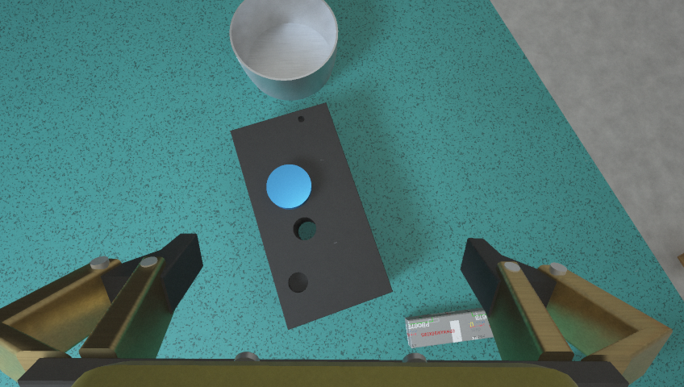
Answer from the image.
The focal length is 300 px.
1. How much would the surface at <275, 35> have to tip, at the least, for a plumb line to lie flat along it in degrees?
90°
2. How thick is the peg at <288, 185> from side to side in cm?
3.5 cm
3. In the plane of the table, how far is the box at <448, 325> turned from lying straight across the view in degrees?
6°
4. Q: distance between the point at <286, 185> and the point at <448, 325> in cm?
18.1 cm
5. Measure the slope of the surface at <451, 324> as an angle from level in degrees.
0°
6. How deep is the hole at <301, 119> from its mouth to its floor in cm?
0.5 cm
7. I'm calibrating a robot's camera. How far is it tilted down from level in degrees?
79°
